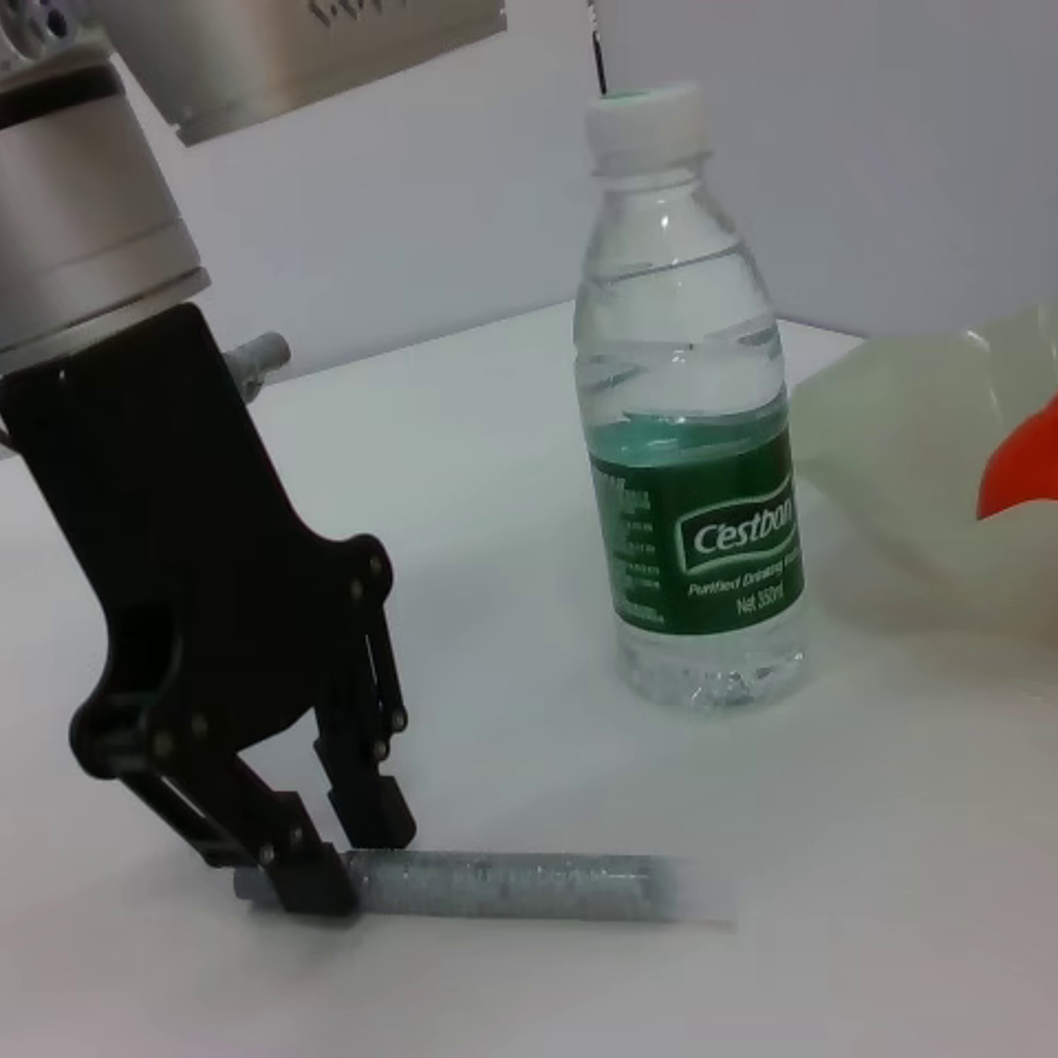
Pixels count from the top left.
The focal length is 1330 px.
How wide do my fingers need to spread to hold the slim grey art knife? Use meters. Reply in plain English.
Just about 0.016 meters.

How long is the slim grey art knife please? Use meters. Reply in plain English.
Probably 0.099 meters.

What's the range from the camera to the bottle? Use meters. Reply in plain English.
The camera is 0.371 meters from the bottle.

